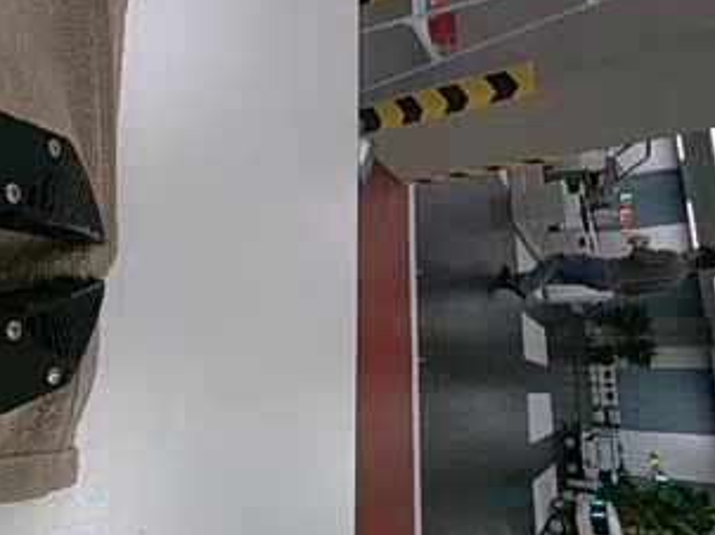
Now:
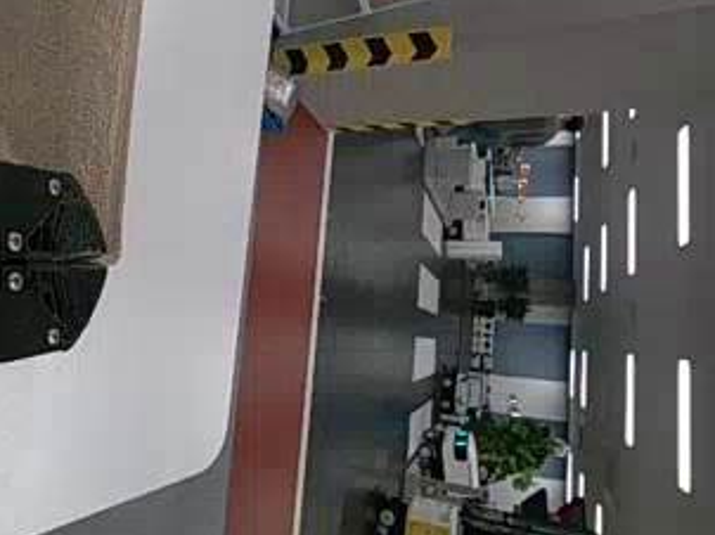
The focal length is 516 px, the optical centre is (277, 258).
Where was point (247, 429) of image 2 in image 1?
[354, 511]
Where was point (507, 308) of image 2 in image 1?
[628, 353]
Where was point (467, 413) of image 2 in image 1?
[600, 477]
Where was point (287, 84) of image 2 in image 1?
[362, 143]
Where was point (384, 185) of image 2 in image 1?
[472, 233]
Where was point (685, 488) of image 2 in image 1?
out of view
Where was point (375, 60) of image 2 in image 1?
[451, 107]
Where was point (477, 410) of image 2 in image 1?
[611, 474]
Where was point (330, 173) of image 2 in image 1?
[414, 228]
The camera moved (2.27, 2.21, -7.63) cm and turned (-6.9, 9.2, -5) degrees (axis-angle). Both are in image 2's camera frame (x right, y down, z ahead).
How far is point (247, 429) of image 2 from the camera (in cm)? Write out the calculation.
In image 1: (354, 511)
Lens distortion: small
With the camera's turn undone = (354, 511) rotated by (6.9, -9.2, 5) degrees = (250, 438)
Shift in y = 438 - 429 = 9 px, too small to triangulate
Estimated depth ~ 238.6 cm
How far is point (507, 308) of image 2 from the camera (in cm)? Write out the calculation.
In image 1: (628, 353)
Lens distortion: small
With the camera's turn undone = (628, 353) rotated by (6.9, -9.2, 5) degrees = (508, 308)
Shift in x = 508 - 507 = 1 px, too small to triangulate
Estimated depth ~ 1433.9 cm
